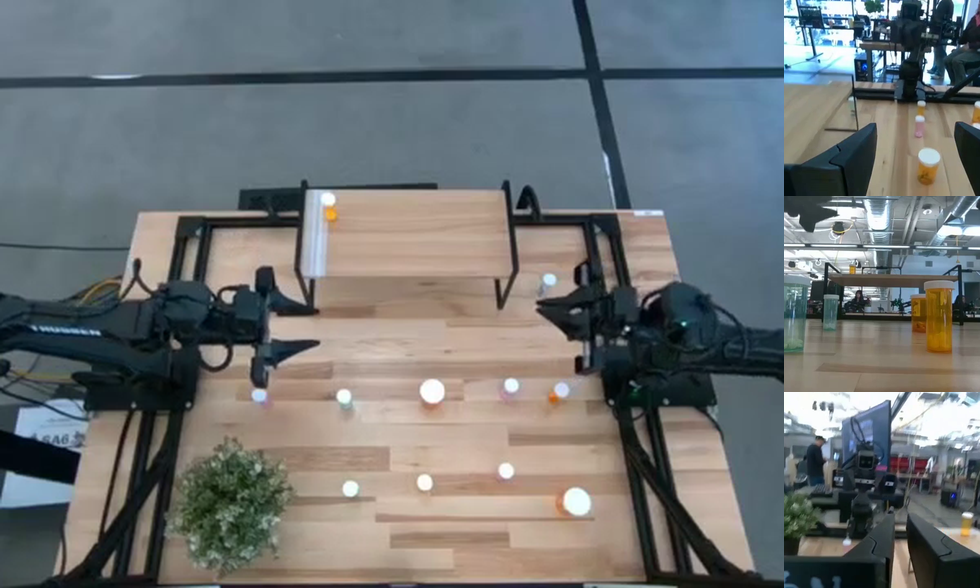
Question: From the end effector's own viewpoint, up or down to point at the orange bottle at (929, 166)?
Answer: down

Question: 0.3 meters forward along the gripper axis — would that still leave it short of the orange bottle at (929, 166)?
Answer: No.

Question: so is the orange bottle at (929, 166) left of the tool tip or what
Answer: No.

